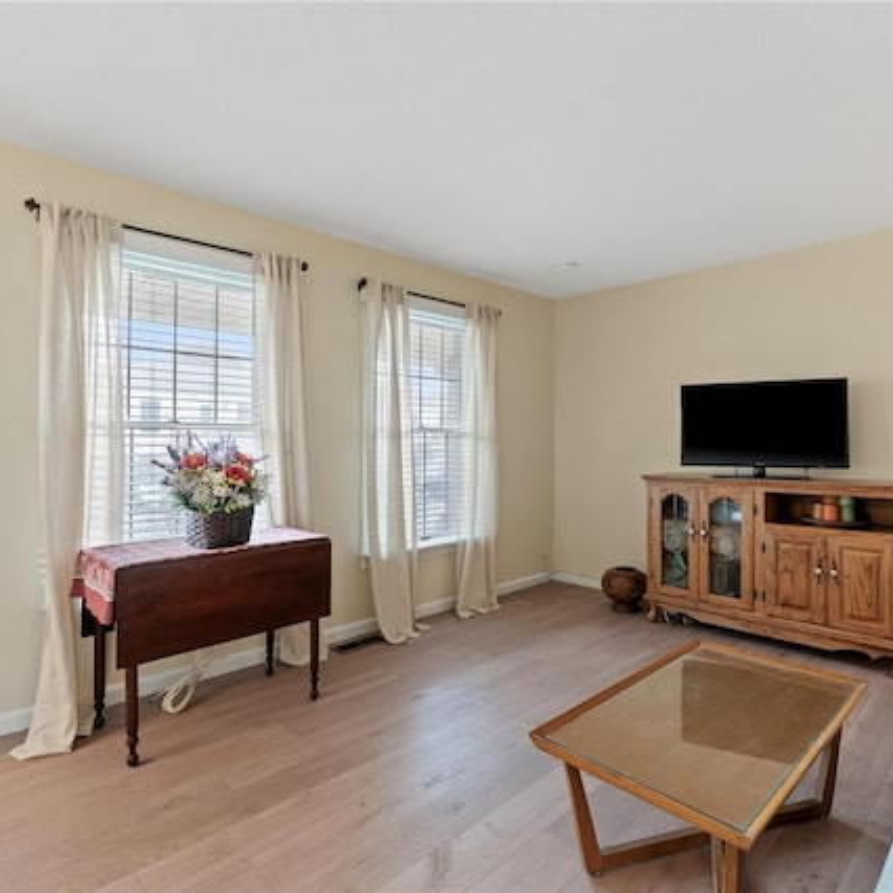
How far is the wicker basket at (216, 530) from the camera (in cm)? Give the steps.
Endpoints: (185, 531), (253, 526)
Physical size ≈ 29.1 cm
Apparent size = √((253 − 185)² + (531 − 526)²) = 68 px
Focal length ≈ 580 px
Depth = focal length × physical size ÷ apparent size = 580 × 29.1 ÷ 68 = 248.2 cm
